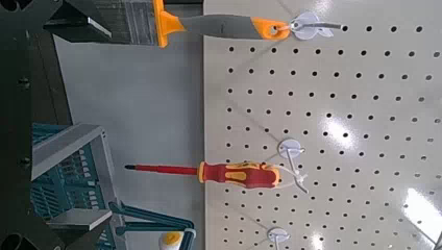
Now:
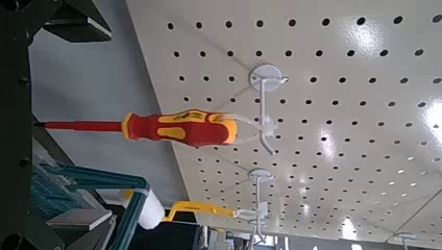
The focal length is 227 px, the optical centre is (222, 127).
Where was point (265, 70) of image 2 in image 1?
[289, 142]
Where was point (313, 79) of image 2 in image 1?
[321, 151]
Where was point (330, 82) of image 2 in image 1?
[334, 154]
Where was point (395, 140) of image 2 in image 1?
[384, 202]
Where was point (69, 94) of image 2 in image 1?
[125, 153]
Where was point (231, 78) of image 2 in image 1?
[265, 147]
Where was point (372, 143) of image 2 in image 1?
[368, 204]
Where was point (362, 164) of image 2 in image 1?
[363, 224]
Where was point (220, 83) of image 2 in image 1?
[256, 150]
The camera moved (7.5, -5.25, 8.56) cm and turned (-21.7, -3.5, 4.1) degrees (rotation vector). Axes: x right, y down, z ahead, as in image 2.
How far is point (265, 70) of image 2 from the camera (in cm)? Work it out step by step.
Match in image 1: (289, 142)
Lens distortion: small
With the camera's turn undone = (289, 142) rotated by (21.7, 3.5, -4.1) degrees = (306, 47)
Shift in x = 306 - 265 = 41 px
Pixels from centre = 306 - 222 = 84 px
Depth = (focal length · move right - pixels from centre · move ahead) / shift = (227 · 7.5 - 84 · 8.56) / 41 = (1702.5 - 719.04) / 41 = 983.46 / 41 = 24.0 cm
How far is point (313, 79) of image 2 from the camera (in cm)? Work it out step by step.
Match in image 1: (321, 151)
Lens distortion: small
With the camera's turn undone = (321, 151) rotated by (21.7, 3.5, -4.1) degrees = (341, 54)
Shift in x = 341 - 313 = 28 px
Pixels from centre = 341 - 222 = 119 px
Depth = (focal length · move right - pixels from centre · move ahead) / shift = (227 · 7.5 - 119 · 8.56) / 28 = (1702.5 - 1018.64) / 28 = 683.86 / 28 = 24.4 cm
